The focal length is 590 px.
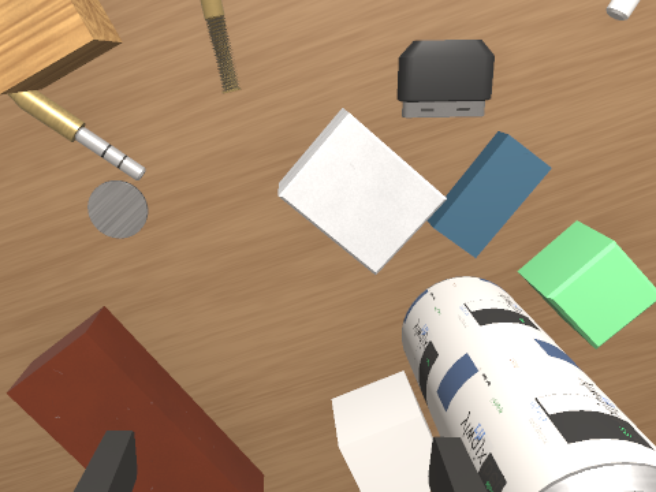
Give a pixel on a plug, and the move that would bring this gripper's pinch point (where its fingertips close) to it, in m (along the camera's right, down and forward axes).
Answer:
(74, 130), offset (-0.088, -0.099, 0.074)

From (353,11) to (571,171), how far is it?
11.3cm

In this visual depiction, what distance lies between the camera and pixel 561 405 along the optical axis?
16.8 cm

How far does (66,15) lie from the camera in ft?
0.617

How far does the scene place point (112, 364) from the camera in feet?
0.783

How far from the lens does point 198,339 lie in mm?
268

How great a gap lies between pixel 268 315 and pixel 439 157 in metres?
0.101

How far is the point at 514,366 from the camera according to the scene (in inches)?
7.46

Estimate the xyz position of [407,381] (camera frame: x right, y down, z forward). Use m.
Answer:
(0.036, 0.061, 0.271)

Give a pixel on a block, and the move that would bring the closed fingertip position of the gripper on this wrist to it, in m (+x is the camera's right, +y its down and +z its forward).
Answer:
[360, 192], offset (0.024, -0.074, 0.073)

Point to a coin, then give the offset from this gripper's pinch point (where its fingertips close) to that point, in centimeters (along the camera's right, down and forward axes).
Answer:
[118,209], offset (-7.7, -6.9, 9.2)

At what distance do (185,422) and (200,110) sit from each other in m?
0.135

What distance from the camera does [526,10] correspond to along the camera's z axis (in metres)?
0.236

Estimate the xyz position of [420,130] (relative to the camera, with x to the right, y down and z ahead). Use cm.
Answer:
(3.8, -4.7, 24.7)

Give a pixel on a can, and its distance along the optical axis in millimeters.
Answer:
(522,399), 174 millimeters

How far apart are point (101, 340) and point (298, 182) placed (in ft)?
0.346

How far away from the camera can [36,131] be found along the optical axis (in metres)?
0.235

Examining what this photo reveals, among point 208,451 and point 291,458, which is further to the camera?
point 291,458

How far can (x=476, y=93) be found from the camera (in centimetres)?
23.3

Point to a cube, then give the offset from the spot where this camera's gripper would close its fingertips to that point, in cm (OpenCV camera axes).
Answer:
(384, 436), offset (3.5, 2.5, 9.4)
